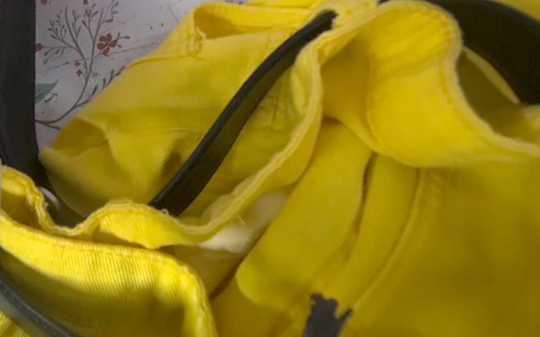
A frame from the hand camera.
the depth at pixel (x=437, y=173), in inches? 8.1 in
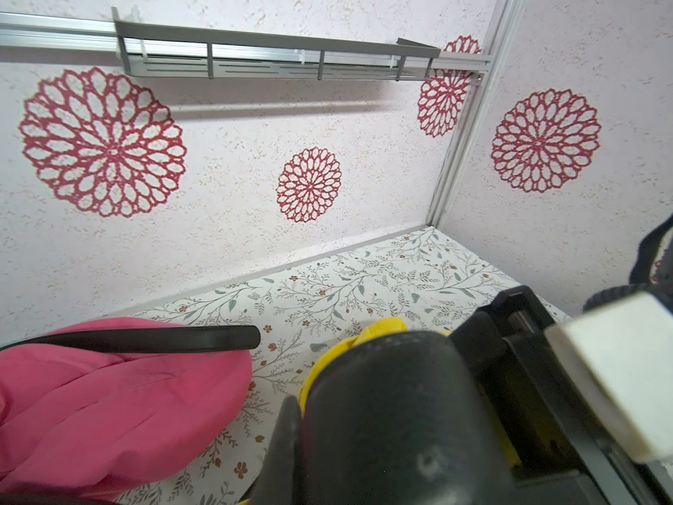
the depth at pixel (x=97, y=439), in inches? 10.9 in
